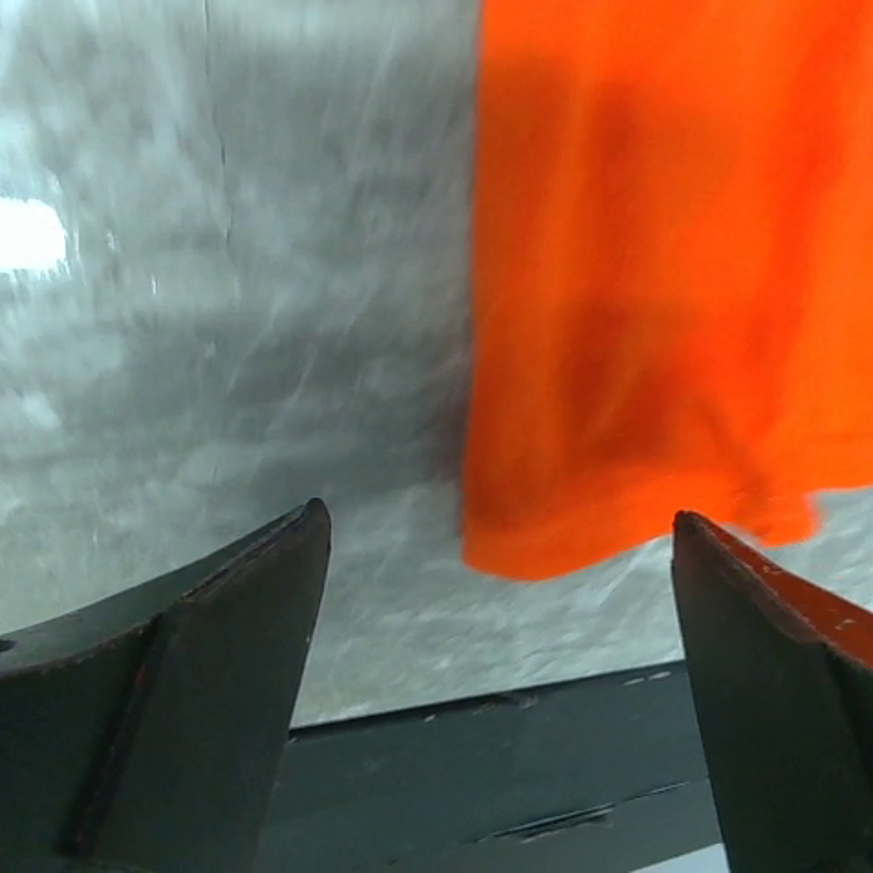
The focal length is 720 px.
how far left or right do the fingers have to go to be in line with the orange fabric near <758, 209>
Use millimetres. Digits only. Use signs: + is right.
63
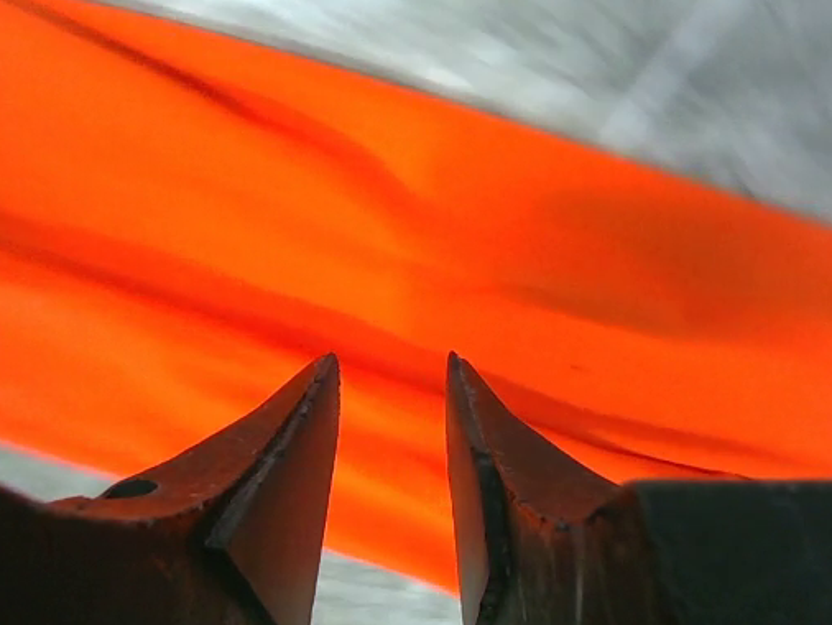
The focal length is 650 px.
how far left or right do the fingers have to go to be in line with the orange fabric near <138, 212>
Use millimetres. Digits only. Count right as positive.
-78
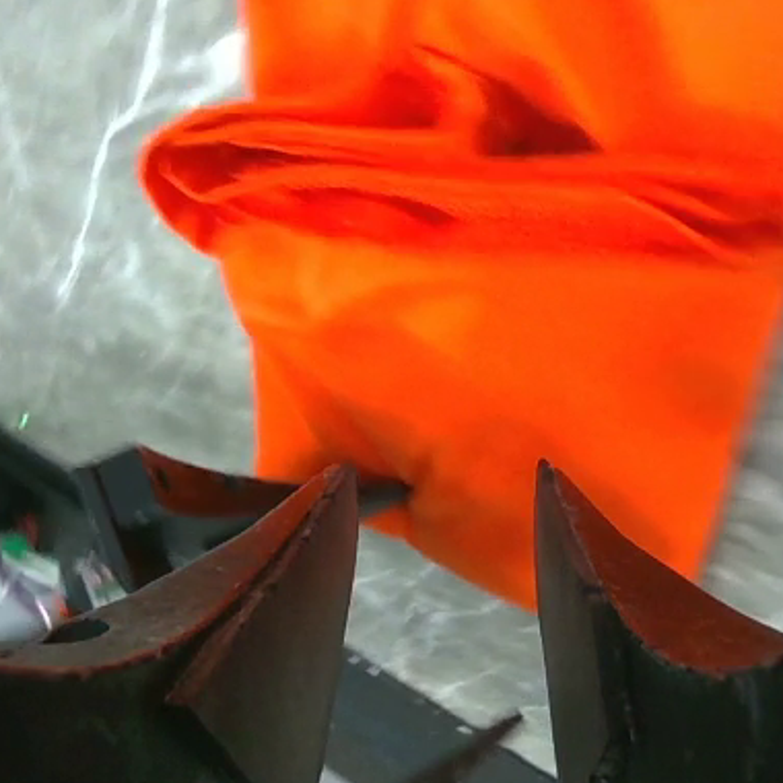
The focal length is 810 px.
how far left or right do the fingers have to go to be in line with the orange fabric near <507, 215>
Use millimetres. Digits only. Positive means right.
14
